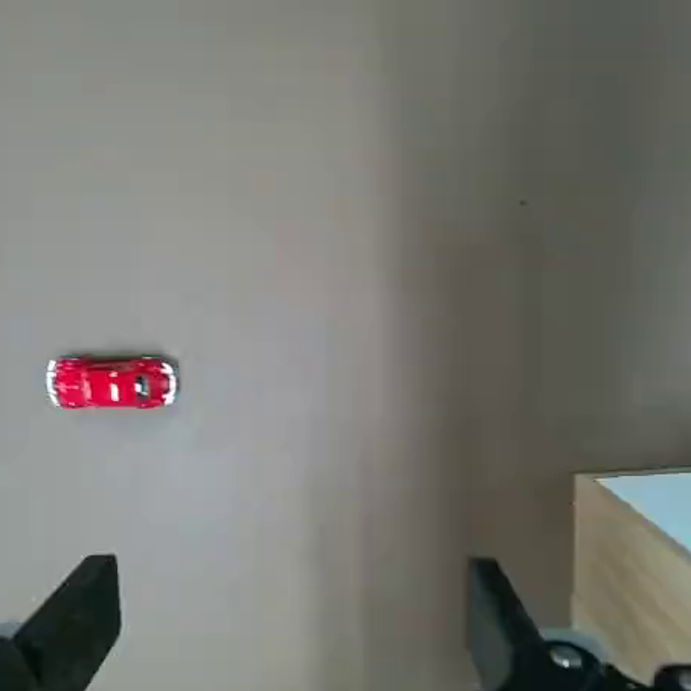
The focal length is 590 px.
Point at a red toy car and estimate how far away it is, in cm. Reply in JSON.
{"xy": [83, 382], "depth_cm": 53.8}
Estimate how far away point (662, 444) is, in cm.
57.4
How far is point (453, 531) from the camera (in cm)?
58.8
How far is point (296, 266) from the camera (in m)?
0.540
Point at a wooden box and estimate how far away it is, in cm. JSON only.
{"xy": [676, 583], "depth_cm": 41.7}
